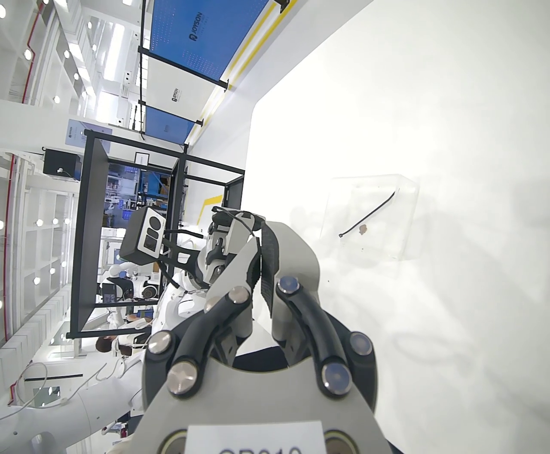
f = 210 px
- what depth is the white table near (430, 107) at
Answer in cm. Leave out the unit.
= 22
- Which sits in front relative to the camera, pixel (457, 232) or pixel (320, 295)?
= pixel (457, 232)
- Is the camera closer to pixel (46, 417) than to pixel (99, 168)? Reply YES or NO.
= YES
